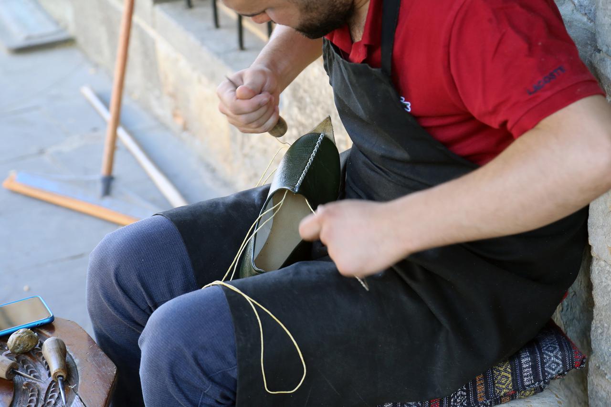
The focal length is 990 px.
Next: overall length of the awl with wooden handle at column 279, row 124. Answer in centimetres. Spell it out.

Thirteen centimetres.

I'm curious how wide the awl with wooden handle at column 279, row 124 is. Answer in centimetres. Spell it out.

Three centimetres.

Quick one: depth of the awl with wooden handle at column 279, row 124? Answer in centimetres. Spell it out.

One hundred fifty-four centimetres.

